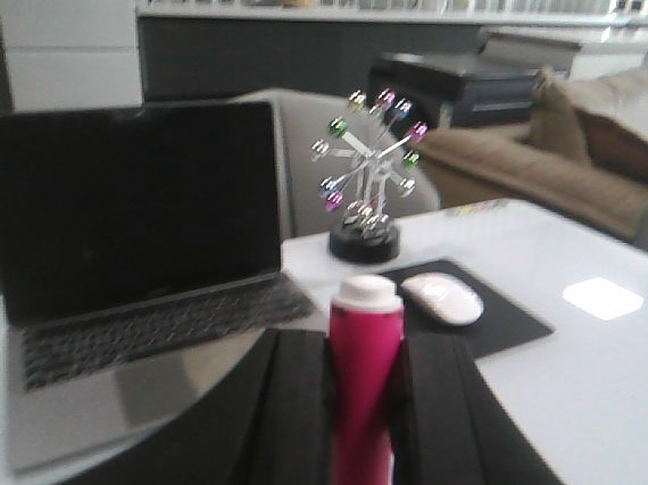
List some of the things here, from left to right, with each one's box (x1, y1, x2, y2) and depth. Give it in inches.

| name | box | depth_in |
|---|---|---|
| laptop | [0, 101, 313, 469] | 24.4 |
| gray chair | [233, 89, 440, 239] | 39.6 |
| colorful ball desk sculpture | [311, 90, 427, 262] | 30.3 |
| black mouse pad | [382, 260, 554, 358] | 25.0 |
| white computer mouse | [401, 273, 484, 326] | 25.2 |
| brown pillow | [530, 66, 591, 166] | 68.5 |

